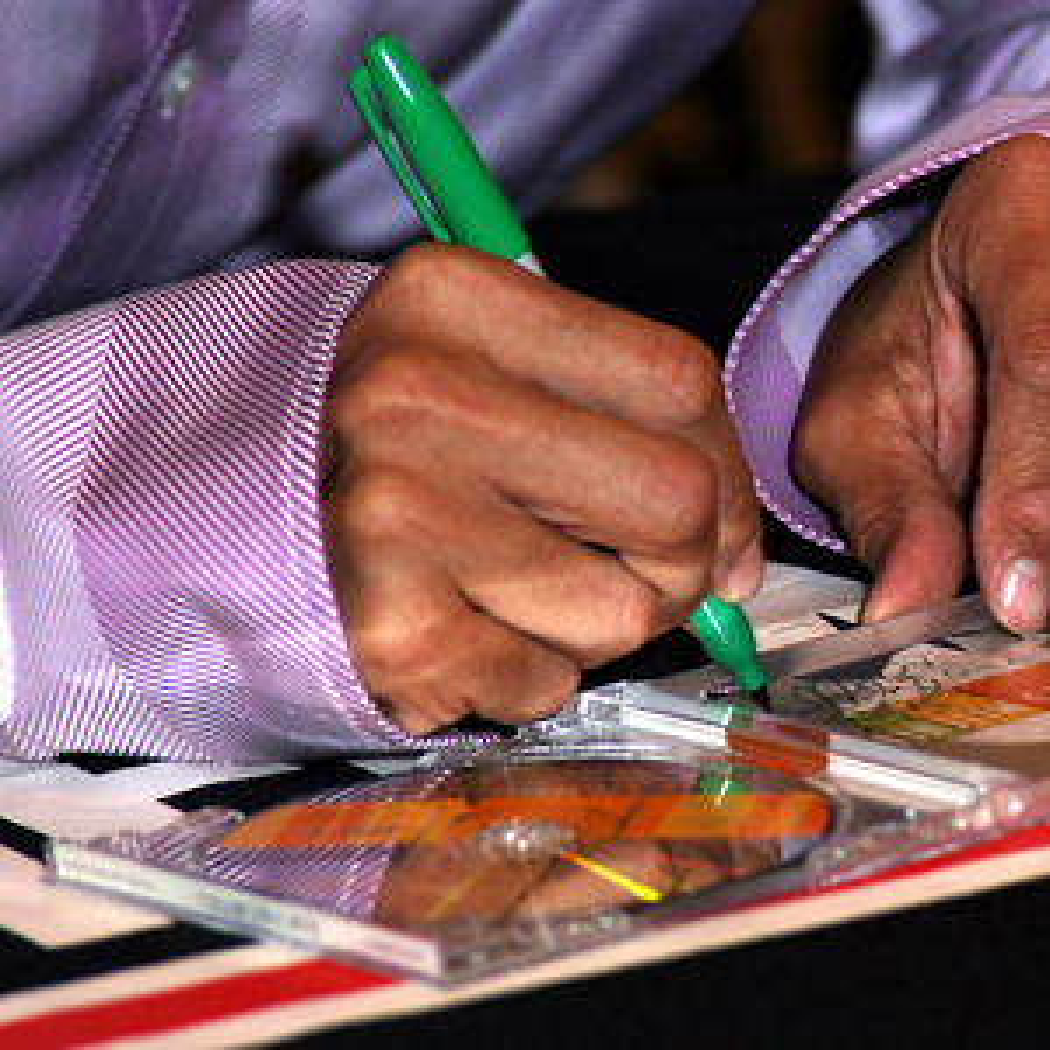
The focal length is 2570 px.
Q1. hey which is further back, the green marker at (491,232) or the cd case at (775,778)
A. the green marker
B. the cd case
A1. A

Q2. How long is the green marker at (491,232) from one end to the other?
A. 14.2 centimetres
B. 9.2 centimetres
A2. A

